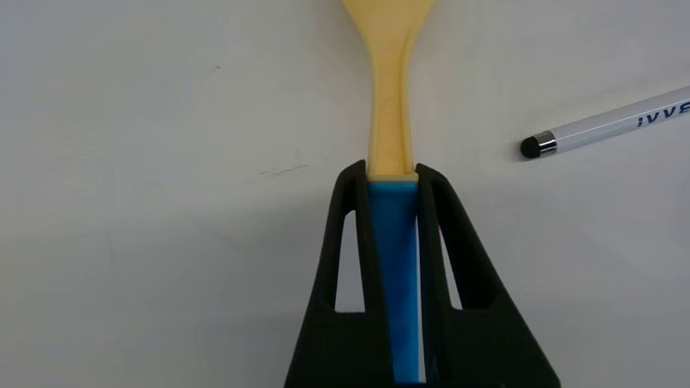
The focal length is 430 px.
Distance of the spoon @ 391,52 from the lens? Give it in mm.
Approx. 127 mm.
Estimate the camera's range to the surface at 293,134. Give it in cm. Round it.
Approx. 16 cm.
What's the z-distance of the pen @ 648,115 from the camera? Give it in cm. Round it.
Approx. 15 cm.
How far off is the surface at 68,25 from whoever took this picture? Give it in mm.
Approx. 160 mm.
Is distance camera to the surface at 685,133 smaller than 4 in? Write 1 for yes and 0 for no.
0
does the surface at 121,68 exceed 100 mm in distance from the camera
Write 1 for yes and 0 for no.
1
